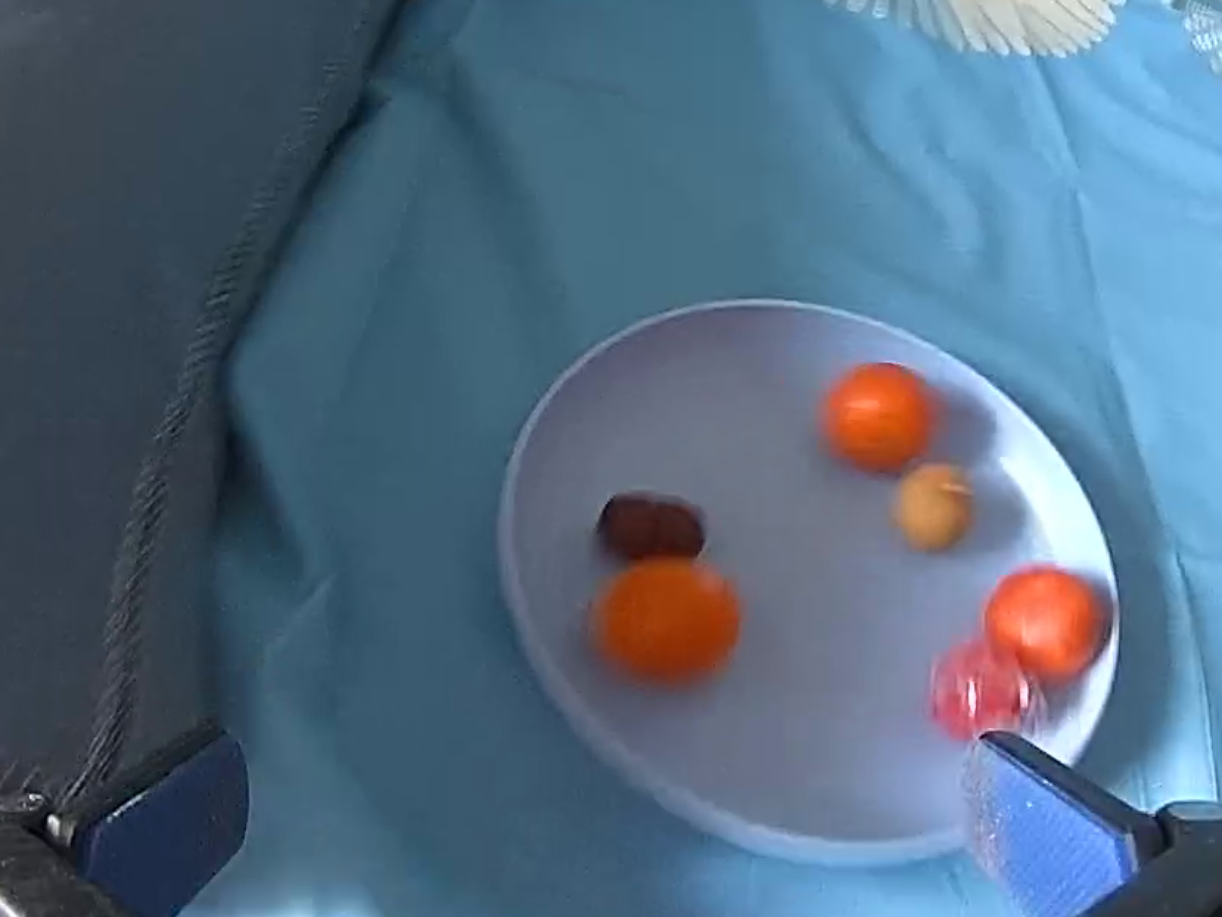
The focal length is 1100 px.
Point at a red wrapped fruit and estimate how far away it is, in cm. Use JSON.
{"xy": [978, 686], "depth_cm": 30.0}
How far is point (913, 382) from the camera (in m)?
0.360
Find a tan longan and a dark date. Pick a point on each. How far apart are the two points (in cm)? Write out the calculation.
Tan longan: pixel (933, 506), depth ≈ 34.4 cm
Dark date: pixel (650, 525), depth ≈ 32.6 cm
Gap across the image ≈ 9.3 cm
Depth gap = 34.4 - 32.6 = 1.8 cm
Distance = sqrt(gap across the image^2 + depth gap^2) = sqrt(9.3^2 + 1.8^2) = 9.5 cm
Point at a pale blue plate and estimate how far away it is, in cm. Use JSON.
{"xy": [790, 789], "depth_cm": 29.3}
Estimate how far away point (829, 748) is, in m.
0.304
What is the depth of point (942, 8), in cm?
57.3
